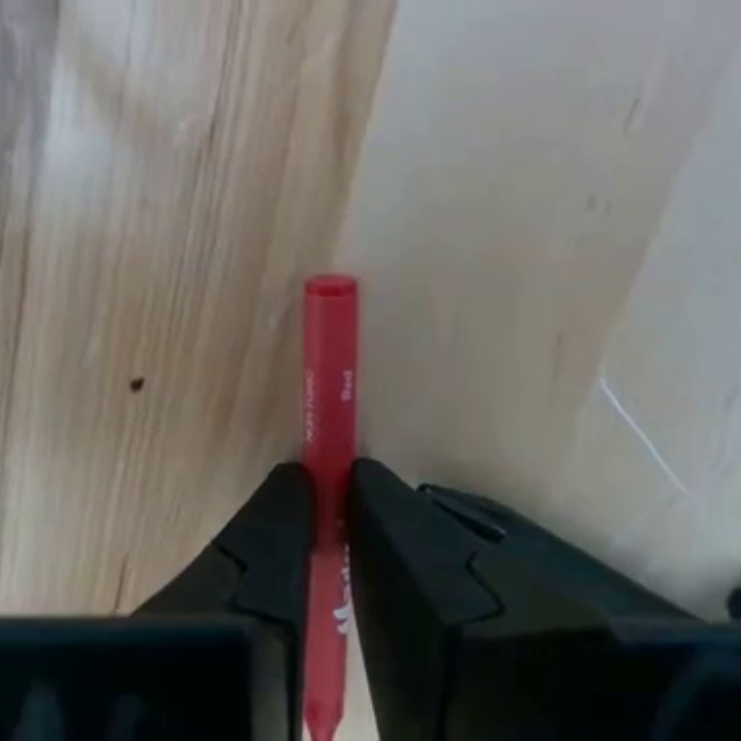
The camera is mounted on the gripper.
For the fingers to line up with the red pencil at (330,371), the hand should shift two millimetres to the left.
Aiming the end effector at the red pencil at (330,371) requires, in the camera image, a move up.
